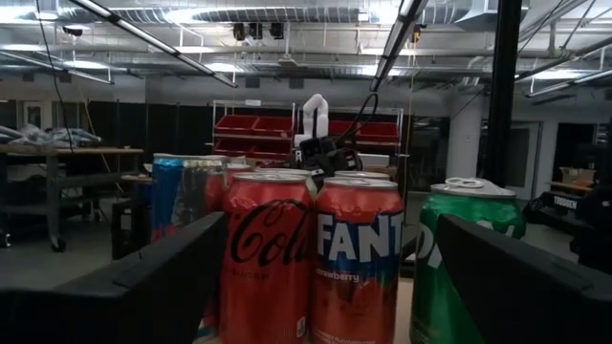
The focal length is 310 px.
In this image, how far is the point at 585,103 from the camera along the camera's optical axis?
4996 millimetres

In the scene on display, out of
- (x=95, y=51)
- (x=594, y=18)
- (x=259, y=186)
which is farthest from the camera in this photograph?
(x=95, y=51)

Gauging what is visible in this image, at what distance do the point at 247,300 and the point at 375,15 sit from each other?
3.485m

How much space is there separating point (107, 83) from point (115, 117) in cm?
98.5

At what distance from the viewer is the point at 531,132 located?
5083mm

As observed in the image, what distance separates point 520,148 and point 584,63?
1426mm

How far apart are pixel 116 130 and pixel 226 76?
1803 millimetres

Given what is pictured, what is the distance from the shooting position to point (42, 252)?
2.792 m

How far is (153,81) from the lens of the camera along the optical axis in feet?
16.694

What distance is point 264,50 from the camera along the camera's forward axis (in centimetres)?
428.2

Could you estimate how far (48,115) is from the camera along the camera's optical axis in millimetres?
4557

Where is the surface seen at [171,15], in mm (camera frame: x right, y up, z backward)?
(-1530, 1783, -3446)

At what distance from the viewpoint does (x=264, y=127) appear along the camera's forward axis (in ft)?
14.147

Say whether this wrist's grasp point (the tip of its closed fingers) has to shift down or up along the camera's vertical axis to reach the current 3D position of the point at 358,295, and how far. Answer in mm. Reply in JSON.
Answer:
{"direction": "down", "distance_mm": 61}

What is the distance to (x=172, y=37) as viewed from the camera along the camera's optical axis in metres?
4.313

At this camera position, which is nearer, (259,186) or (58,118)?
(259,186)

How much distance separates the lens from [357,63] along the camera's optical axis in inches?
171.04

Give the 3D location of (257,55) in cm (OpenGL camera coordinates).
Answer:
(-73.2, 172.7, -449.5)

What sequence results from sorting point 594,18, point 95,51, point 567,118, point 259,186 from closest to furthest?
point 259,186
point 594,18
point 95,51
point 567,118

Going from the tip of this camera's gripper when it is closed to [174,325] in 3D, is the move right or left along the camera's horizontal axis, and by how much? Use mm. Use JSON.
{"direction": "left", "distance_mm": 41}

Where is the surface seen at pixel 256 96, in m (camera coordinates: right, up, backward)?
(-0.824, 1.247, -4.976)

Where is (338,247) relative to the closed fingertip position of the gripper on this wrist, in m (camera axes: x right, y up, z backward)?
(0.010, -0.029, -0.095)

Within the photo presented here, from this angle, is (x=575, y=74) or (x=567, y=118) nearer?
(x=575, y=74)

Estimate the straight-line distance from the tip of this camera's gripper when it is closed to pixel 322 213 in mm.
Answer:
102

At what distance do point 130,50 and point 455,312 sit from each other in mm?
5329

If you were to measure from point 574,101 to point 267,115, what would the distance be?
4997 mm

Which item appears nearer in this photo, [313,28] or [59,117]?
[313,28]
